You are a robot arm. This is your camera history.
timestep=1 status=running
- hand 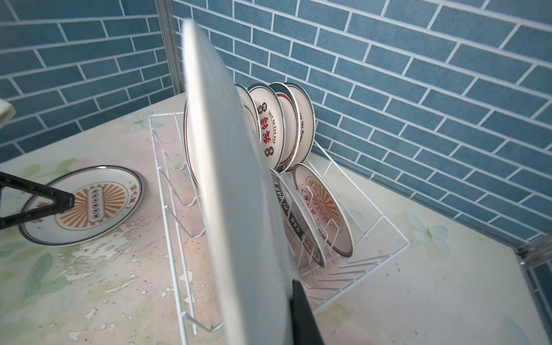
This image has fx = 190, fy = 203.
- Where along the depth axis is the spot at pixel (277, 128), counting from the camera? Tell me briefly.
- Somewhere near 41.5 cm.
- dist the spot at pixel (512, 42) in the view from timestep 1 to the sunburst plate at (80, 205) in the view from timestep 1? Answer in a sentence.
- That's roughly 85.3 cm.
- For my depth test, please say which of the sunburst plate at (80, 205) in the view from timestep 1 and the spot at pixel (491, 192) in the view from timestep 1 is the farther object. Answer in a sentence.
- The spot at pixel (491, 192) in the view from timestep 1 is the more distant one.
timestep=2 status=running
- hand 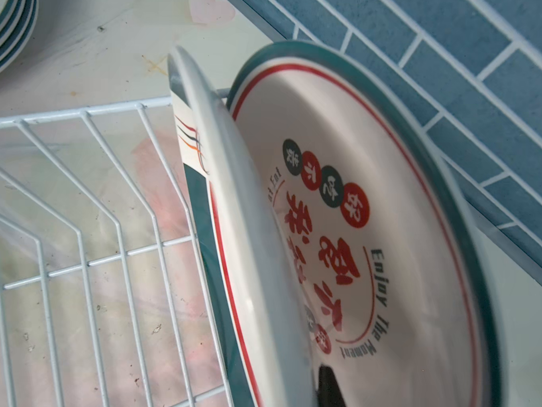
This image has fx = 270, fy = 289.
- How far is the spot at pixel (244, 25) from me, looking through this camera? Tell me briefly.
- Roughly 33.0 cm.
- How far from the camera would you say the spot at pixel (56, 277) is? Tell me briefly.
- Approximately 23.4 cm.
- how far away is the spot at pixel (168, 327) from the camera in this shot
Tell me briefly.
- About 22.7 cm.
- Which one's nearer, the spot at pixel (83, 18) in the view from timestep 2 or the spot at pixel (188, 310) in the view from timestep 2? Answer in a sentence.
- The spot at pixel (188, 310) in the view from timestep 2 is closer to the camera.
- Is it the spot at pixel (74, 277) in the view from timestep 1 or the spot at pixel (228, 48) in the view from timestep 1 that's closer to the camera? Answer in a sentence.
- The spot at pixel (74, 277) in the view from timestep 1 is closest.
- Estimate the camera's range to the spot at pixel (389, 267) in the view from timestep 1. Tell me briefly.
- About 40.8 cm.
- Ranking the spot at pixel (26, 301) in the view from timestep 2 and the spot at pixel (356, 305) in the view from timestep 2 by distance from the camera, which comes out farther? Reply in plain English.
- Probably the spot at pixel (26, 301) in the view from timestep 2.
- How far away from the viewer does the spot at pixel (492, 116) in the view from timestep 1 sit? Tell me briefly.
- 41.2 cm.
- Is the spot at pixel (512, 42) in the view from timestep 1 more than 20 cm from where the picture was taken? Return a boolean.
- true
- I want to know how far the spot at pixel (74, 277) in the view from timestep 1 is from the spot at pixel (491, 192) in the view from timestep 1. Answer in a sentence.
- I'd say 88.4 cm.
